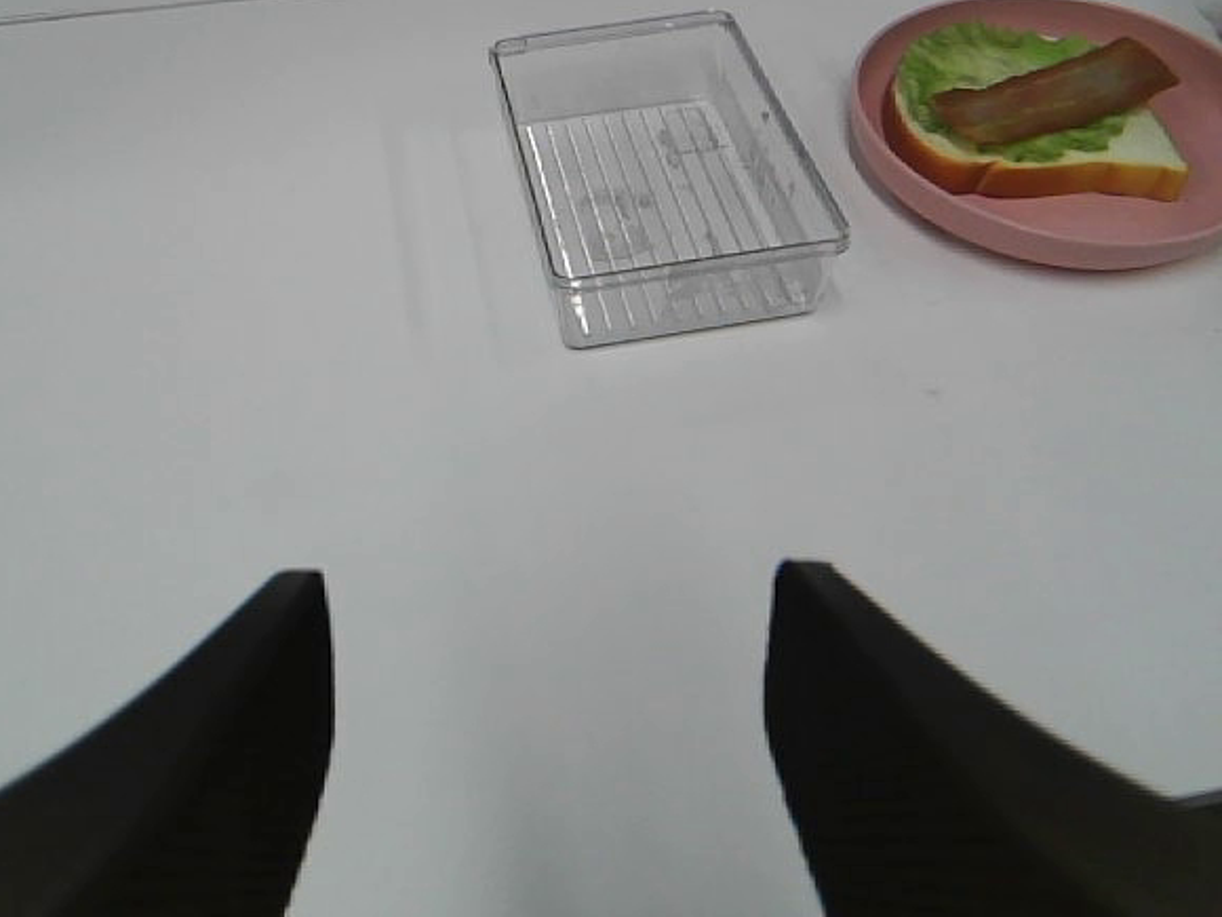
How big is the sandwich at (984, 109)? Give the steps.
Physical size: about 13.2 cm
Edge pixels: (883, 108), (1151, 111)
Apparent size = sqrt((1151 - 883)^2 + (111 - 108)^2) = 268 px
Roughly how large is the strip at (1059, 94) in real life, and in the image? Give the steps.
Physical size: about 12.2 cm
Edge pixels: (950, 127), (1164, 63)
Apparent size = sqrt((1164 - 950)^2 + (127 - 63)^2) = 223 px
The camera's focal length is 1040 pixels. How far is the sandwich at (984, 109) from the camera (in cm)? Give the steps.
Distance = focal length * physical size / apparent size = 1040 * 13.2 / 268 = 51.2 cm
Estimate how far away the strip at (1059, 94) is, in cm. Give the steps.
Distance = focal length * physical size / apparent size = 1040 * 12.2 / 223 = 56.9 cm
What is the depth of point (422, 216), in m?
0.539
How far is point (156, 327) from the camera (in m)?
0.490
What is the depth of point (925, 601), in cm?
39.0
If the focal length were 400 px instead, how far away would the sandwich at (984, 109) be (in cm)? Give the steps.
Distance = focal length * physical size / apparent size = 400 * 13.2 / 268 = 19.7 cm
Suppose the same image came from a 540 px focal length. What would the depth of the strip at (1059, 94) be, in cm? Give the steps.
Distance = focal length * physical size / apparent size = 540 * 12.2 / 223 = 29.5 cm
